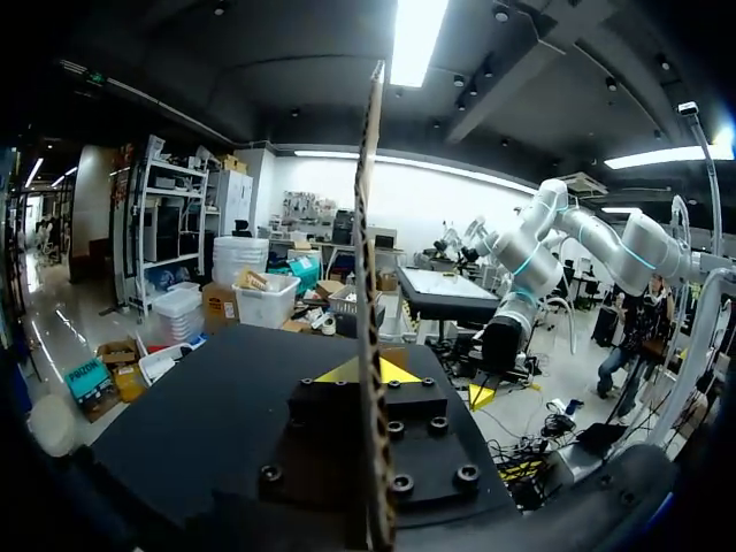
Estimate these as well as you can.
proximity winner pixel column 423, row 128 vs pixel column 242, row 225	pixel column 242, row 225
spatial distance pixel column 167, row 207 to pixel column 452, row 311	3.16 m
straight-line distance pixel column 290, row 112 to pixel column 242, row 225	2.62 m
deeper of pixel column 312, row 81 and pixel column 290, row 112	pixel column 290, row 112
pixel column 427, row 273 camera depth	2.20 m
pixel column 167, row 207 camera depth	2.09 m
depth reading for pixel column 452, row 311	1.28 m
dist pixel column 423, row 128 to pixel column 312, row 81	2.38 m
